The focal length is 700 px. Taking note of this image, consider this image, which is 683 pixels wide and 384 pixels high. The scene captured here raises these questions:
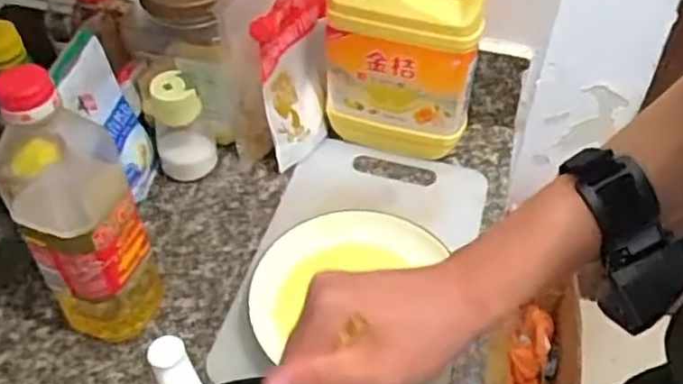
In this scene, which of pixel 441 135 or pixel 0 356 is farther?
pixel 441 135

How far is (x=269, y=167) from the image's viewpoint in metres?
0.729

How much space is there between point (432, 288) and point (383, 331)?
3.7 centimetres

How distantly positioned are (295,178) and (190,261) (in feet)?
0.443

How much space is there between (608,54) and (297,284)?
806mm

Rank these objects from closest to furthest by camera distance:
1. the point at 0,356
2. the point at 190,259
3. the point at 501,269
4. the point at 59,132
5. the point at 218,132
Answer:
the point at 501,269 < the point at 59,132 < the point at 0,356 < the point at 190,259 < the point at 218,132

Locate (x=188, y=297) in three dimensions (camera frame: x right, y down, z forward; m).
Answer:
(-0.137, 0.094, 0.638)

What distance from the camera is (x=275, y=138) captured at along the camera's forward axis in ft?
2.354

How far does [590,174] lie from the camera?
0.376 meters

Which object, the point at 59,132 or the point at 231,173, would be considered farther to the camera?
the point at 231,173

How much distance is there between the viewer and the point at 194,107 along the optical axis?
2.215 ft

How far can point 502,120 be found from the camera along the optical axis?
2.587ft

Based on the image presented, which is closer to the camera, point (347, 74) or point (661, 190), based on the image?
point (661, 190)

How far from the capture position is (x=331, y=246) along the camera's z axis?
651 millimetres

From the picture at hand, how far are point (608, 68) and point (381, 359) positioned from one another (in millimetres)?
1010

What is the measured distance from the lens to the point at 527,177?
1331 millimetres

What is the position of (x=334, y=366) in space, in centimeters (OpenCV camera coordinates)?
(-0.3, 8.5, 34.4)

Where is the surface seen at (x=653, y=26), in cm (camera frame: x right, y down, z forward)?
(54.4, -28.8, 118.7)

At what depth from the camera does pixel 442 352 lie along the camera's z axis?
0.355 meters

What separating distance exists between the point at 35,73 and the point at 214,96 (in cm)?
27.6

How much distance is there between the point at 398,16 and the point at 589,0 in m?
0.574

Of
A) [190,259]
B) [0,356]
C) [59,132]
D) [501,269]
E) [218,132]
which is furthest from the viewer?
[218,132]

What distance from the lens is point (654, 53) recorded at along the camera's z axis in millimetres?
1219
